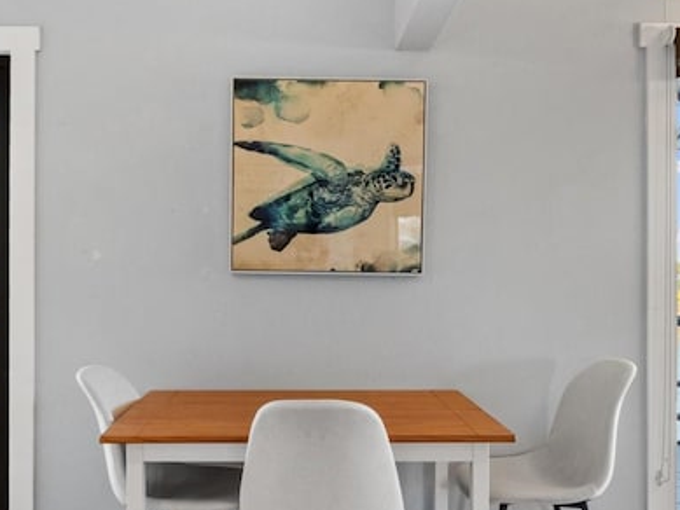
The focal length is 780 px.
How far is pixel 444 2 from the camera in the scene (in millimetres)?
2446

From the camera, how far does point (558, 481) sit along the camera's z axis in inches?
103

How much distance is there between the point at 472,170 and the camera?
116 inches

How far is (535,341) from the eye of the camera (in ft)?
9.65

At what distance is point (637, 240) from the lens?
2.95 metres

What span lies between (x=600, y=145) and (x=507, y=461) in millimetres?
1232

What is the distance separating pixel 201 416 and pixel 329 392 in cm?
61

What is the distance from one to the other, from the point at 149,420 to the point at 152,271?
2.50 feet

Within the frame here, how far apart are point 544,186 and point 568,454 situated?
3.26 ft

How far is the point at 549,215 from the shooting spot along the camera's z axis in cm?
295

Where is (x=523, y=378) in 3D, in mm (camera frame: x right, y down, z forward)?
(695, 467, 2940)

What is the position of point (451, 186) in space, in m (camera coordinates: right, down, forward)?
(0.42, -0.26, 2.94)

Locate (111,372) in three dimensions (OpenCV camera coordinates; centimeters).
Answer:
(-75, 39, 256)

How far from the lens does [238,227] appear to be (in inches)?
114

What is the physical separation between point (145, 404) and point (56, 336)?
567 millimetres

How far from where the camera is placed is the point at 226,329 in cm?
292

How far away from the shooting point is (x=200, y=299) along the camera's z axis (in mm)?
2915

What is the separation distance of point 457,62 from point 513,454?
1.50 m
